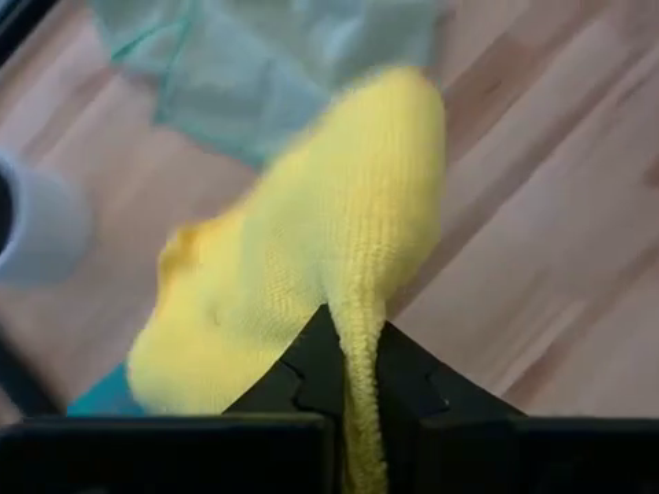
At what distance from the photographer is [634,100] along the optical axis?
31.4 centimetres

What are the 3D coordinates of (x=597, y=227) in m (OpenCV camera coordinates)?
(0.183, -0.014, 0.310)

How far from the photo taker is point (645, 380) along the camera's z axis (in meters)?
0.298

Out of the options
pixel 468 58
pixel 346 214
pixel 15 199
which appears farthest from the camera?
pixel 468 58

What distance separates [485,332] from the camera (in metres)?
0.314

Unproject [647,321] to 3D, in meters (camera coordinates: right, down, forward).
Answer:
(0.211, 0.050, 0.301)

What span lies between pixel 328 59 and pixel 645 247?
0.254 m

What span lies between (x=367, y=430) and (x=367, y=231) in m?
0.040

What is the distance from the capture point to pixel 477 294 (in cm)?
31.7

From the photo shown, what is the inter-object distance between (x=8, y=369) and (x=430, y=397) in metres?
0.408

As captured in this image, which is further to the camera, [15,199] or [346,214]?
[15,199]

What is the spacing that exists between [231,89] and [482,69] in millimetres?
189

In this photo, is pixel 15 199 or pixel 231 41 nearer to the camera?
pixel 15 199

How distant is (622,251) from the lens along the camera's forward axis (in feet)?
1.005

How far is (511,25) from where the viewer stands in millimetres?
329

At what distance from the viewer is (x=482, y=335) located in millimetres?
314

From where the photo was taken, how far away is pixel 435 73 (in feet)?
1.096

